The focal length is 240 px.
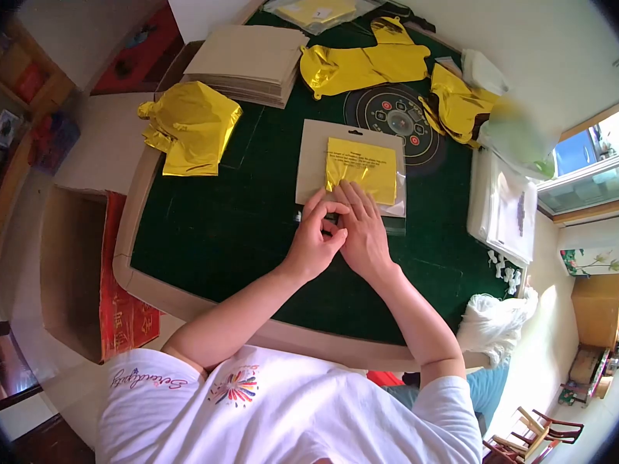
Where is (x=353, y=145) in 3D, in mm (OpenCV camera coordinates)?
(78, -154, 399)

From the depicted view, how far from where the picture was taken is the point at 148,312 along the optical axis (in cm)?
52.5

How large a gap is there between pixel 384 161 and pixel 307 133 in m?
0.147

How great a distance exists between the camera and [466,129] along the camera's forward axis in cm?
42.9

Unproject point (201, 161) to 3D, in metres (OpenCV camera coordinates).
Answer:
(-0.174, -0.113, 0.343)

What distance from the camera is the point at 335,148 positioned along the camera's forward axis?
15.59 inches

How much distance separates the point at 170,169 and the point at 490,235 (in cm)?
60.7

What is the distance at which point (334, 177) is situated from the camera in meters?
0.388

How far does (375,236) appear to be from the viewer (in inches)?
13.86

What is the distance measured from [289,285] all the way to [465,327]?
0.357 metres

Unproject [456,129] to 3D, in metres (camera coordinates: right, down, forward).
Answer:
(0.337, -0.233, 0.429)

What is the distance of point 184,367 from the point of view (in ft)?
0.727

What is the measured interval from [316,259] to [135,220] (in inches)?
12.79

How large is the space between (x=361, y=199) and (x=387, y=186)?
6.5 centimetres

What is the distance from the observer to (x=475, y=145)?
17.54 inches

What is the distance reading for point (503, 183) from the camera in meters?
0.397

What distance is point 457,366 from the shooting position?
293 mm
